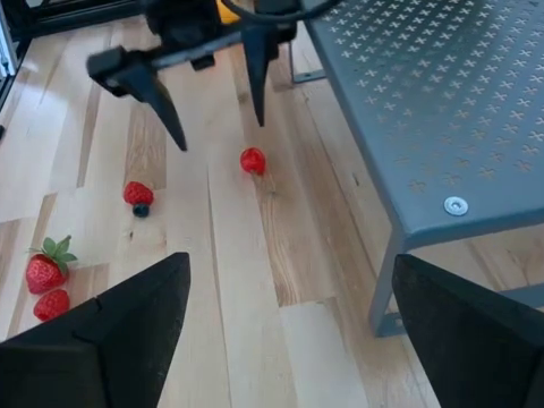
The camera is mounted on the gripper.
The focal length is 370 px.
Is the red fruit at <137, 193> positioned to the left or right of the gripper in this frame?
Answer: Left
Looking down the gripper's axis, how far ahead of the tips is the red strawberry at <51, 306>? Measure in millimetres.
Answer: 143 mm
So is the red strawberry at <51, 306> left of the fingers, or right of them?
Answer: Left
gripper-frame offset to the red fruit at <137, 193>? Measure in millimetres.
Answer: Left: 125 mm, down: 56 mm and forward: 233 mm
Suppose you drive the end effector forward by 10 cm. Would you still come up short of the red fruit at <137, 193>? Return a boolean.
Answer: True
